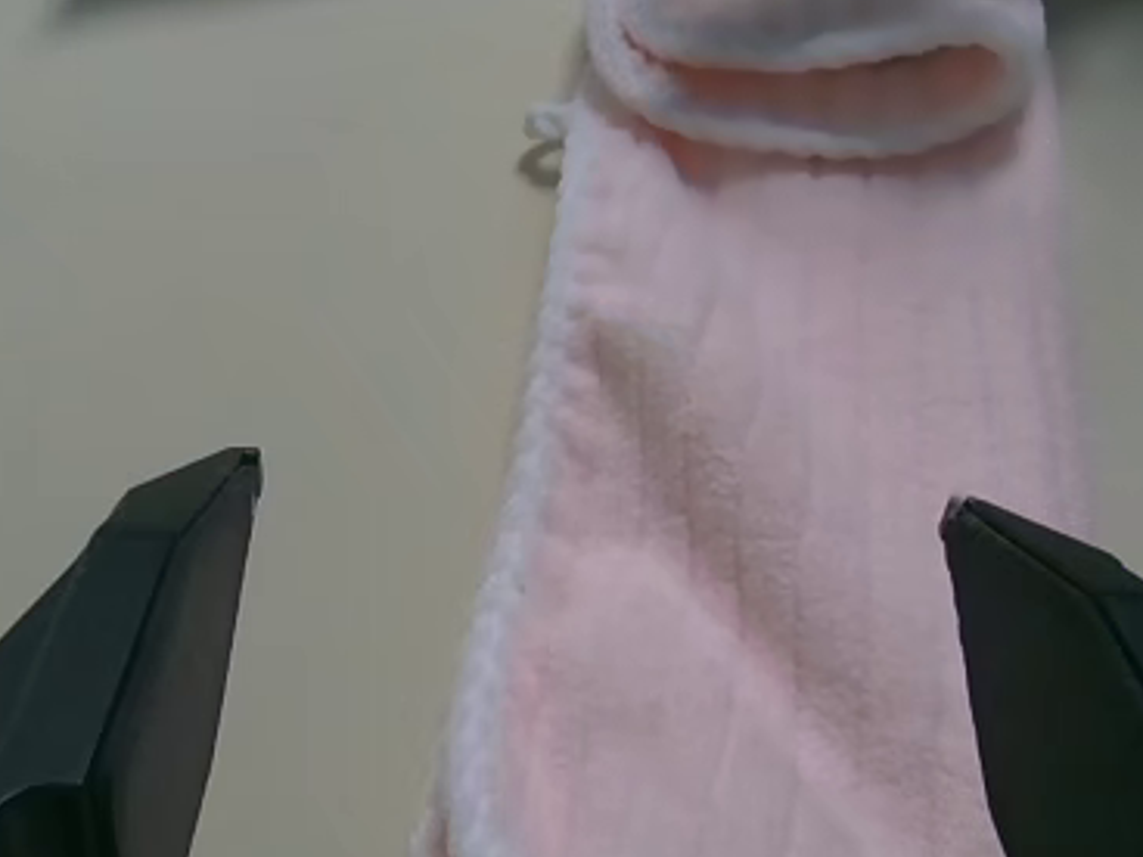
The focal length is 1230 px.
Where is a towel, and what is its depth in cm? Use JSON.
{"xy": [709, 787], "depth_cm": 20.3}
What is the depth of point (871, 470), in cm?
23.7
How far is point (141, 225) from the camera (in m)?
0.367
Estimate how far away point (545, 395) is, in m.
0.259
